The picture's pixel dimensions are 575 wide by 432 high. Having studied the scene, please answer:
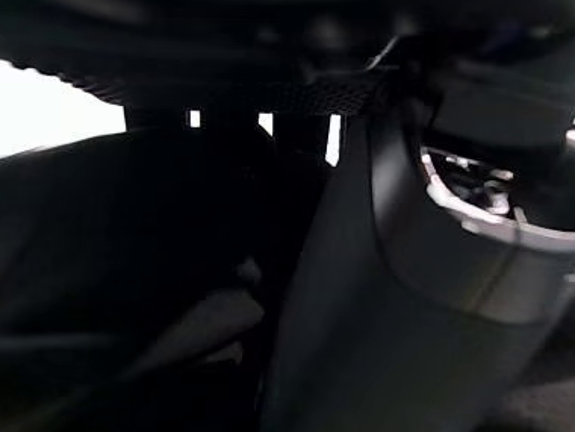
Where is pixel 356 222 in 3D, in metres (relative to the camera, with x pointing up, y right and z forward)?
(-0.001, 0.011, 0.072)

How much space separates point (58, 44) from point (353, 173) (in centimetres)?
4.7

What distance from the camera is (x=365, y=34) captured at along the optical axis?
5.9 centimetres

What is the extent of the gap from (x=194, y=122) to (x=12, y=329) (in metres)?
0.06

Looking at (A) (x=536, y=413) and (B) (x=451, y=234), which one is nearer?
(B) (x=451, y=234)

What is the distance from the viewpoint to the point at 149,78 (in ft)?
0.23

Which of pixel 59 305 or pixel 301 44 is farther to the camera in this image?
pixel 59 305

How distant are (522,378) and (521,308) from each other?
0.05 m

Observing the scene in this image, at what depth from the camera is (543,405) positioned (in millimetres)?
100

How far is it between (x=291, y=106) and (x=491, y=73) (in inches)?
1.25

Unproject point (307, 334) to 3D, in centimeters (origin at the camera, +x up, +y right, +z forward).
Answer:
(-2.2, 0.4, 8.6)

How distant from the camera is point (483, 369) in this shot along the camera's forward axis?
0.08 meters

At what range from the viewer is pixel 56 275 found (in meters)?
0.10

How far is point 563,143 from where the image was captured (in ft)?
0.22

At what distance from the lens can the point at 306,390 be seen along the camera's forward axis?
88mm

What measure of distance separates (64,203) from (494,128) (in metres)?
0.09

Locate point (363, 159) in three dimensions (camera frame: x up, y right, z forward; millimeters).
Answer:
(9, 12, 71)

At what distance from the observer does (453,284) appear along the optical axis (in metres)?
0.07

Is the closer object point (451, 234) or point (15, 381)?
point (451, 234)

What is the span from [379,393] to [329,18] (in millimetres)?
62

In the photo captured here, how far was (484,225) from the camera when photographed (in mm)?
61
